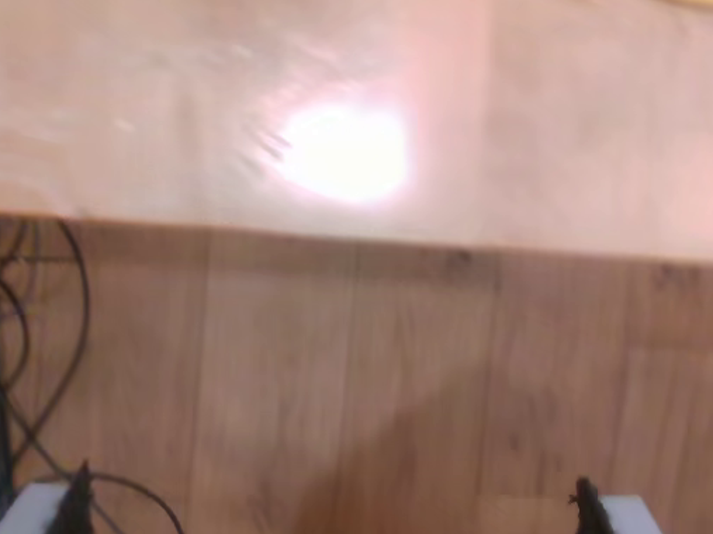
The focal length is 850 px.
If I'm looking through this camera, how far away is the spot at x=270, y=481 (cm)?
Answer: It's about 114.8 cm away.
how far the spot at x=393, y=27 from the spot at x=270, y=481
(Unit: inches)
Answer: Close to 35.0 in.
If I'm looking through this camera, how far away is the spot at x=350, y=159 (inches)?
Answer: About 14.3 in from the camera.
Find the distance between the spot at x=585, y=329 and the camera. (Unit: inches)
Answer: Somewhere near 47.3 in.
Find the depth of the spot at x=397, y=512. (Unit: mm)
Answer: Around 1181 mm.
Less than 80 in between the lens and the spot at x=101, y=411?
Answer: yes
